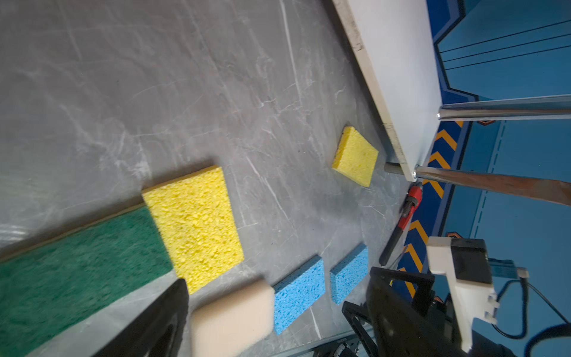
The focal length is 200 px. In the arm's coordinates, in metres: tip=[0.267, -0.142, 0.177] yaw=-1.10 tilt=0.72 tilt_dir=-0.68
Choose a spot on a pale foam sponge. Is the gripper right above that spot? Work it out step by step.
Pale foam sponge: pixel (189, 202)
Where the gripper would land: (191, 205)
Gap right in the image ≈ -0.001 m
Gap up in the image ≈ 0.003 m
Image right, in the arm's axes = (cos(yaw), sin(yaw)) = (cos(-1.10), sin(-1.10)) = (0.454, -0.891)
Image up, in the arm's axes = (-sin(yaw), cos(yaw)) = (0.891, 0.454)
Move = gap right × image right + gap up × image up = -0.001 × (0.454, -0.891) + 0.003 × (0.891, 0.454) = (0.002, 0.002) m
Goal = tip + move = (0.267, -0.142) + (0.002, 0.002) = (0.269, -0.140) m
Distance to move = √(0.002² + 0.002²) = 0.003 m
Lined up (within 0.02 m)? 0.003 < 0.02, so yes
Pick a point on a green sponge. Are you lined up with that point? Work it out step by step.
Green sponge: pixel (60, 281)
Where the gripper would land: (191, 205)
Gap right in the image ≈ -0.098 m
Gap up in the image ≈ -0.036 m
Image right, in the arm's axes = (cos(yaw), sin(yaw)) = (cos(-1.10), sin(-1.10)) = (0.454, -0.891)
Image up, in the arm's axes = (-sin(yaw), cos(yaw)) = (0.891, 0.454)
Move = gap right × image right + gap up × image up = -0.098 × (0.454, -0.891) + (-0.036) × (0.891, 0.454) = (-0.077, 0.071) m
Goal = tip + move = (0.267, -0.142) + (-0.077, 0.071) = (0.190, -0.071) m
Distance to move = √((-0.077)² + 0.071²) = 0.105 m
Lined up (within 0.02 m)? 0.105 ≥ 0.02, so no
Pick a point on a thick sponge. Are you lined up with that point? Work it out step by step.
Thick sponge: pixel (348, 273)
Where the gripper would land: (191, 205)
Gap right in the image ≈ 0.304 m
Gap up in the image ≈ -0.212 m
Image right, in the arm's axes = (cos(yaw), sin(yaw)) = (cos(-1.10), sin(-1.10)) = (0.454, -0.891)
Image up, in the arm's axes = (-sin(yaw), cos(yaw)) = (0.891, 0.454)
Move = gap right × image right + gap up × image up = 0.304 × (0.454, -0.891) + (-0.212) × (0.891, 0.454) = (-0.051, -0.367) m
Goal = tip + move = (0.267, -0.142) + (-0.051, -0.367) = (0.216, -0.509) m
Distance to move = √((-0.051)² + (-0.367)²) = 0.371 m
Lined up (within 0.02 m)? 0.371 ≥ 0.02, so no
